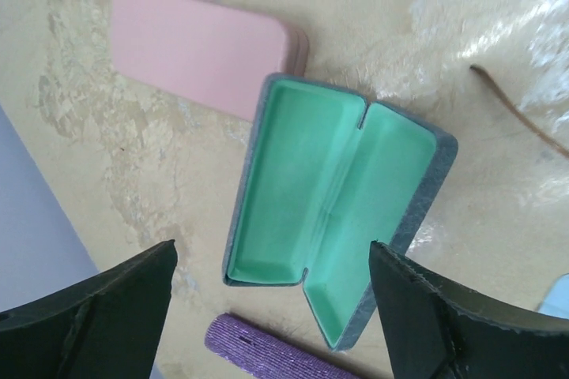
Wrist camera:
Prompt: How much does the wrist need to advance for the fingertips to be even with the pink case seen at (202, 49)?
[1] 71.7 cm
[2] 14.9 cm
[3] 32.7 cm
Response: 2

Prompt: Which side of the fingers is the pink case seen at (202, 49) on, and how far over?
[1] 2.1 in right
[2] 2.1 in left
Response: 2

